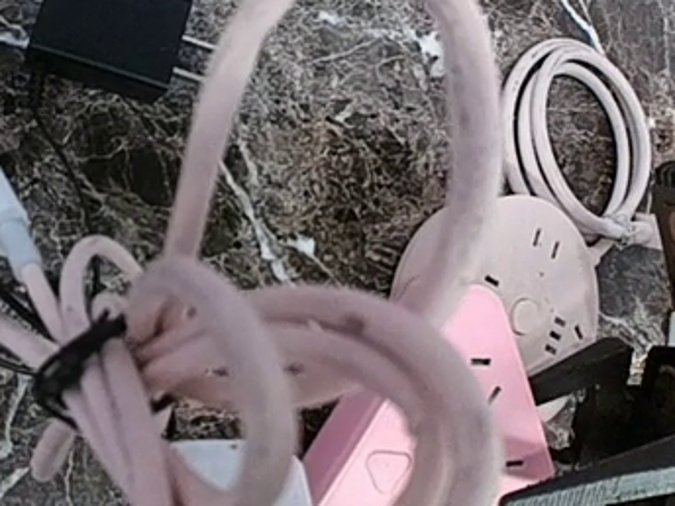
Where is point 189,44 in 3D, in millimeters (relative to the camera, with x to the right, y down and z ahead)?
(-53, -77, 235)

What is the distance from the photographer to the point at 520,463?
0.220 metres

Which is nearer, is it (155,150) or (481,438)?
(481,438)

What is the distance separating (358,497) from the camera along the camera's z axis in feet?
0.691

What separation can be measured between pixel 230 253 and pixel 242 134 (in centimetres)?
4.5

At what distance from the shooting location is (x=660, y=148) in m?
0.371

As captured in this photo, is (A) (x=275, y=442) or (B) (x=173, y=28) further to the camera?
(B) (x=173, y=28)

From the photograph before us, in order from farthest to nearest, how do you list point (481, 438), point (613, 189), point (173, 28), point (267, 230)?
point (613, 189) > point (267, 230) > point (173, 28) > point (481, 438)

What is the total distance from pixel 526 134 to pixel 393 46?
0.076m

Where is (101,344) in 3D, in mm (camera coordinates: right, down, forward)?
(-33, 13, 91)

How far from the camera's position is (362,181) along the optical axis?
0.271 metres

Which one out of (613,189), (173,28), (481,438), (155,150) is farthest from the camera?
(613,189)

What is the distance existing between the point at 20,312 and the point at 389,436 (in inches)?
5.00

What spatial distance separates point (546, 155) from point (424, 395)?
0.254 metres

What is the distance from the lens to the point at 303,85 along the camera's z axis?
0.259 m

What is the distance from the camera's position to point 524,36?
31.7 centimetres

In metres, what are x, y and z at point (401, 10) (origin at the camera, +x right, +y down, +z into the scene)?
(0.030, -0.105, 0.282)

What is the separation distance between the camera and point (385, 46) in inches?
10.91

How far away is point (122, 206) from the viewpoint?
225 mm

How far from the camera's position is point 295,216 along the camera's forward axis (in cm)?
25.6

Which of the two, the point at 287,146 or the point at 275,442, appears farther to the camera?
the point at 287,146

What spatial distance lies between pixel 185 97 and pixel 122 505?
5.97 inches

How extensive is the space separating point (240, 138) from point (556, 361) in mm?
165
